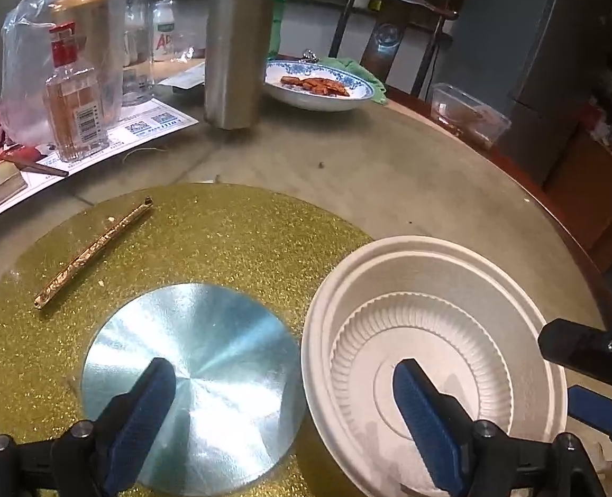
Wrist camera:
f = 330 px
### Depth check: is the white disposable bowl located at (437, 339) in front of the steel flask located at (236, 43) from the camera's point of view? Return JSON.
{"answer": true}

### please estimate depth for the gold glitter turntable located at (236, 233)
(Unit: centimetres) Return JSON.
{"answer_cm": 22.1}

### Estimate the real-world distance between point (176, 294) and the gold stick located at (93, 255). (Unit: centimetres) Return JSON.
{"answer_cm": 6.8}

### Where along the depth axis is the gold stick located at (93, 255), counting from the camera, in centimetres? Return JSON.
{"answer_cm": 18.0}

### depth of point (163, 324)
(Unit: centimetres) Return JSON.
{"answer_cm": 16.0}

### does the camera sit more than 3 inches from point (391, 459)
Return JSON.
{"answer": true}

